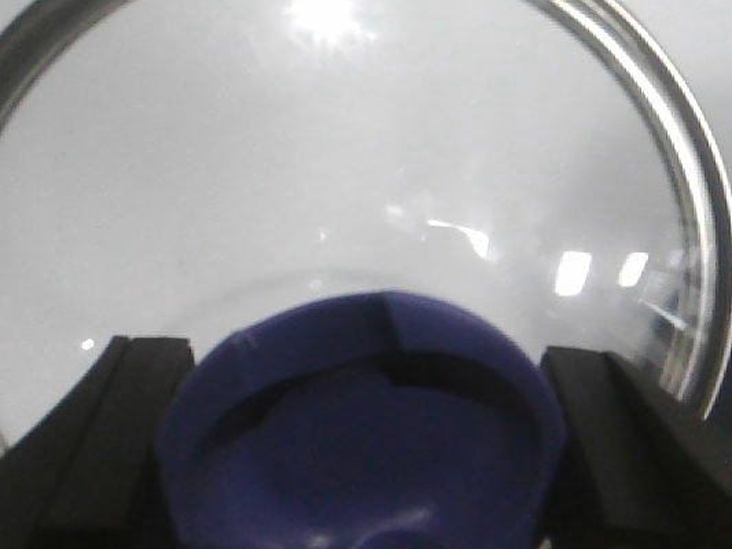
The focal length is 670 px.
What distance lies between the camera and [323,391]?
0.09 meters

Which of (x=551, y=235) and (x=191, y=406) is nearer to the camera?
(x=191, y=406)

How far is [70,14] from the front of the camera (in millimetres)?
170

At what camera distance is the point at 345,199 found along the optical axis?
26.0cm

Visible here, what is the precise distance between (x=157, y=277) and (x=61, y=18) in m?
0.10

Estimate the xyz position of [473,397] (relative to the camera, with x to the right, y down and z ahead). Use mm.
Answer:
(14, 16, 90)

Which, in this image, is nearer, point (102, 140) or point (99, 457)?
point (99, 457)

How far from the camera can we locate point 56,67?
9.31 inches

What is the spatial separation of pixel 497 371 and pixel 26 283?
0.679 ft

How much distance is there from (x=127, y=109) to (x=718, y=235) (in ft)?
0.67

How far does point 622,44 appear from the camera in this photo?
7.34 inches

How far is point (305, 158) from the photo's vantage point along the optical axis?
0.26 meters

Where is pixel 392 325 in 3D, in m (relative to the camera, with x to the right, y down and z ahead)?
(0.003, 0.006, 0.085)

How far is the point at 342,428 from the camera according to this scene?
8.9 centimetres

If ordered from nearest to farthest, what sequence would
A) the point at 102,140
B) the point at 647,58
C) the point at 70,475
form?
the point at 70,475
the point at 647,58
the point at 102,140

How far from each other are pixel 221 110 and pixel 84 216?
0.207 ft

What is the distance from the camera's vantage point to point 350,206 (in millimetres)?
261

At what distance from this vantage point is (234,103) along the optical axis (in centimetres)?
25.2

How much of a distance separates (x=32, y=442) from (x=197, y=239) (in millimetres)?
175

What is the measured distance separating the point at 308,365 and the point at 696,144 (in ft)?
0.51

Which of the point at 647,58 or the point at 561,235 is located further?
the point at 561,235

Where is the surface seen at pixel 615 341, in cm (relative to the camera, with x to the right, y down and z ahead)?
(9.8, 2.6, 26.7)

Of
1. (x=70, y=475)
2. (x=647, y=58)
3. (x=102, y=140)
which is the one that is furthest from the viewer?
(x=102, y=140)
